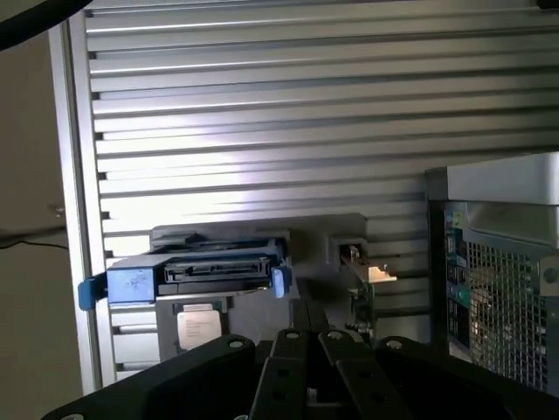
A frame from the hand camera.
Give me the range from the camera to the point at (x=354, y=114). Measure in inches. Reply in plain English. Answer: The depth of the point at (x=354, y=114) is 13.7 in.
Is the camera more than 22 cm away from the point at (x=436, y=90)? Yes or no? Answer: yes
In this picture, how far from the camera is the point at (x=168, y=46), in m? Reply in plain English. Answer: The point at (x=168, y=46) lies at roughly 0.342 m from the camera.
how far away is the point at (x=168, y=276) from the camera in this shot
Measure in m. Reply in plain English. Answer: From the viewpoint of this photo, the point at (x=168, y=276) is 0.198 m away.
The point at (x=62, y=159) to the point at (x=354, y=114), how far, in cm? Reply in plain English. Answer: In the real scene, the point at (x=62, y=159) and the point at (x=354, y=114) are separated by 30.2 cm, point to point.
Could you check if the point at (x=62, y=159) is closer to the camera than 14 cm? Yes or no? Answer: no
